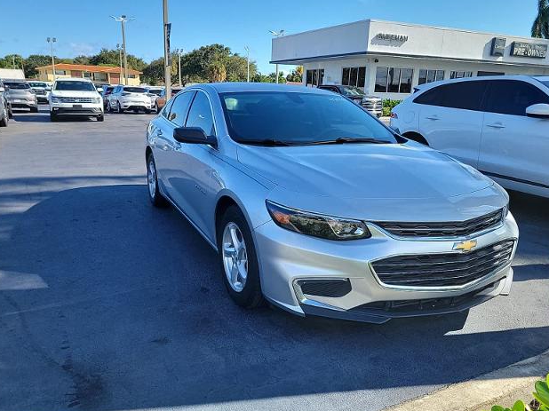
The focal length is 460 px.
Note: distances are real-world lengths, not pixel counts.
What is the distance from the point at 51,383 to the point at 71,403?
0.22 meters

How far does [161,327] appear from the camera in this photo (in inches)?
124

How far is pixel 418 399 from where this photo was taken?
2.49 metres

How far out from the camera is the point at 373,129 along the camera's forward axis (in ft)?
14.5

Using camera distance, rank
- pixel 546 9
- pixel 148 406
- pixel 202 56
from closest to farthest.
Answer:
pixel 148 406, pixel 546 9, pixel 202 56

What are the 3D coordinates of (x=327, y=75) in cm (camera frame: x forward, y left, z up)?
(3557, -410, 1008)

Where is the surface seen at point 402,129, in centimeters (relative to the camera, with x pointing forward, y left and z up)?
(764, -214, 127)

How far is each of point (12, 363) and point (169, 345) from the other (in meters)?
0.90

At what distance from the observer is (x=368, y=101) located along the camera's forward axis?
24504 mm

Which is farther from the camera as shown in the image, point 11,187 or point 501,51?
point 501,51

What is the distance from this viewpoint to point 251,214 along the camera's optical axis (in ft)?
9.78

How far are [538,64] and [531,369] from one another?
125 ft

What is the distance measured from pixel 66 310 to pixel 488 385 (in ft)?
9.32

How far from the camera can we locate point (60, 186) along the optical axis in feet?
23.4

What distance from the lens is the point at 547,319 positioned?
11.3 ft

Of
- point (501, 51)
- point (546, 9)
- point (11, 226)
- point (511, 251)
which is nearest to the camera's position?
point (511, 251)

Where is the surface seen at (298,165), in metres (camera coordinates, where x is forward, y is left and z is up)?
(3.20, -0.16, 0.28)

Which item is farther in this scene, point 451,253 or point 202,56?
point 202,56

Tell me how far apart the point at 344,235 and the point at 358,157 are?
0.99 m

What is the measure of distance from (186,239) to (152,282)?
112cm

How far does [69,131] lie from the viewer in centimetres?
1508

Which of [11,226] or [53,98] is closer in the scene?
[11,226]

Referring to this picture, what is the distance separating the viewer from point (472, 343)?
3.06 m
